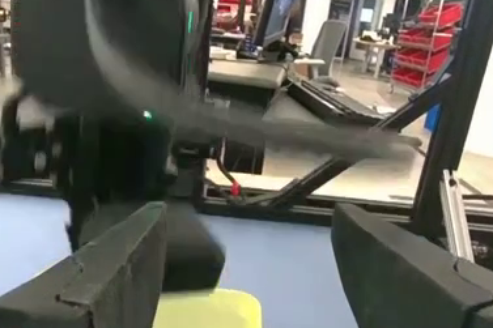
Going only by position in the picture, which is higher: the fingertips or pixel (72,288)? The fingertips
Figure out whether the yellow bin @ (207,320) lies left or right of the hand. Left
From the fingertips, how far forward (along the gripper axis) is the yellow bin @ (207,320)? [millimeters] ~190 mm
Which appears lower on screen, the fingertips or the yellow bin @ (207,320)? The yellow bin @ (207,320)
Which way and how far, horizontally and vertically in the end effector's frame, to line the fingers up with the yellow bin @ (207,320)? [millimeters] 16 mm left, 207 mm down
